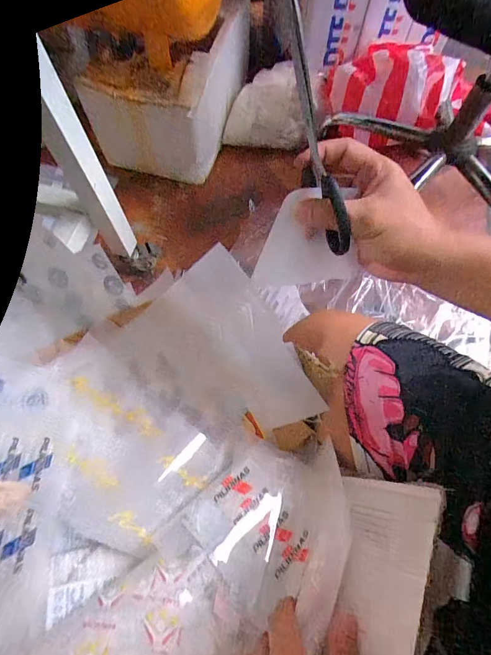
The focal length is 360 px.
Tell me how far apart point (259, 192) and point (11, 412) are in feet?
2.465

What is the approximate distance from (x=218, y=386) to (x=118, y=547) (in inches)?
7.54

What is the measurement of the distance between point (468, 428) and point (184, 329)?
0.302 metres

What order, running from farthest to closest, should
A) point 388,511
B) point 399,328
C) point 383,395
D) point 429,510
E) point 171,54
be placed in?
point 171,54 → point 399,328 → point 383,395 → point 388,511 → point 429,510

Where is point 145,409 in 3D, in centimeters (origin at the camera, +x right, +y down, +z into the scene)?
(-12.1, 9.9, 44.3)

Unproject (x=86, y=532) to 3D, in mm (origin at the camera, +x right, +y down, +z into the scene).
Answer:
(-160, 206, 372)

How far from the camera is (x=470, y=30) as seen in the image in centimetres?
44.4

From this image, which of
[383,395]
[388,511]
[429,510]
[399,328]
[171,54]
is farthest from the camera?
[171,54]

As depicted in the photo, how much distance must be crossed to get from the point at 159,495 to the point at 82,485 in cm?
8.2

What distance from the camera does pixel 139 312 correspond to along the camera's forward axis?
422 millimetres

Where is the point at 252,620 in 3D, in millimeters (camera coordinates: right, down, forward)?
(6, 266, 333)

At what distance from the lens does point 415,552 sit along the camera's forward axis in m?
0.271

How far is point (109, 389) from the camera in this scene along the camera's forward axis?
0.444 metres

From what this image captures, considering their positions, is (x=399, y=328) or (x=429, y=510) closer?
(x=429, y=510)

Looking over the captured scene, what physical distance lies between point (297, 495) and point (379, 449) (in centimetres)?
11.1

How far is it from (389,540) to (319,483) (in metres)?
0.122

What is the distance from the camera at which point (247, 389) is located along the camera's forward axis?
412mm

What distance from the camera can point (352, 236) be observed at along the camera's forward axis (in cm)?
27.7

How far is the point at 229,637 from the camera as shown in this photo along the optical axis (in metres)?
0.323

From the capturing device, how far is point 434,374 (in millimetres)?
371

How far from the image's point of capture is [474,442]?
1.090 ft

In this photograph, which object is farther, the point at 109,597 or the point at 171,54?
the point at 171,54

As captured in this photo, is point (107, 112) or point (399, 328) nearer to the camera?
point (399, 328)
